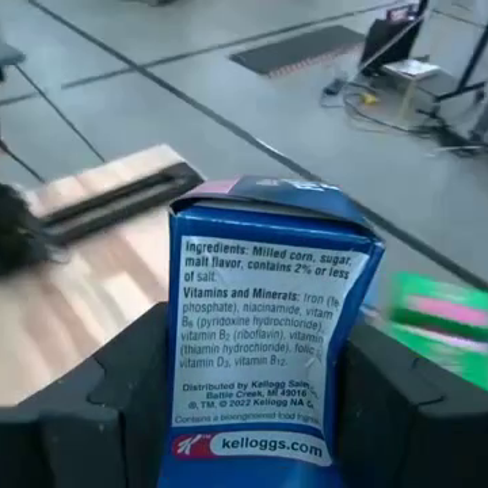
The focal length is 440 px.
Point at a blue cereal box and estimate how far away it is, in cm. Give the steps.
Position in the image: (262, 326)
Opposite edges: (169, 330), (348, 338)
Apparent size = √((348 − 169)² + (338 − 330)²) = 179 px
Actual size ≈ 3.4 cm
Distance = focal length × actual size / apparent size = 440 × 3.4 / 179 = 8.4 cm
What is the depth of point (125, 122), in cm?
266.5
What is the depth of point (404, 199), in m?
2.283
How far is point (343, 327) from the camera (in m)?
0.084
